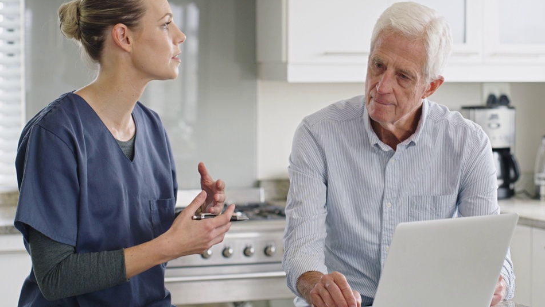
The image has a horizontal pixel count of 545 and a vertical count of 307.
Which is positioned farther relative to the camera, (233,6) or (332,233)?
(233,6)

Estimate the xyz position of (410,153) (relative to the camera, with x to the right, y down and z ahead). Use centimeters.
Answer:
(35, 0, 196)

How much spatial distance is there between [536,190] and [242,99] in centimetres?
143

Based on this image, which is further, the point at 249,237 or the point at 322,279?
the point at 249,237

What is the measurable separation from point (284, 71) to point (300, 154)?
135 cm

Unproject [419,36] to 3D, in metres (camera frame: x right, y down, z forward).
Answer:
(0.35, -0.28, 1.85)

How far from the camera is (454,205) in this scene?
1973 mm

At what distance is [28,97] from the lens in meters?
3.34

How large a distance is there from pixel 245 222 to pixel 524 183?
161 centimetres

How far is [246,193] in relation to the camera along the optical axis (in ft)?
11.7

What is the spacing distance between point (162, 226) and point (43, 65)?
1740 millimetres

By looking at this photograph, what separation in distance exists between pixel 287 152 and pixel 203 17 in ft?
2.38

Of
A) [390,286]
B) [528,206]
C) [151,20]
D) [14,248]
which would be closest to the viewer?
[390,286]

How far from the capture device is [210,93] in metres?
3.56

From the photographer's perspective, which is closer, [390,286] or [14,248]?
[390,286]

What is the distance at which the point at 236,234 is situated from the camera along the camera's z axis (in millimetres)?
3010

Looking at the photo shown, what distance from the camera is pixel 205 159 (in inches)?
141

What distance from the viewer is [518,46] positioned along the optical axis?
3486 millimetres

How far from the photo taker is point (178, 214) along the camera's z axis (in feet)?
5.90

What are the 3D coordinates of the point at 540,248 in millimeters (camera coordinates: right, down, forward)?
(1042, 367, 3030)

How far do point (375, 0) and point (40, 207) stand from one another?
2.04 meters

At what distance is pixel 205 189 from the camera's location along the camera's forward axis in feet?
6.32

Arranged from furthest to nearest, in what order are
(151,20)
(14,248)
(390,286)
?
(14,248)
(151,20)
(390,286)
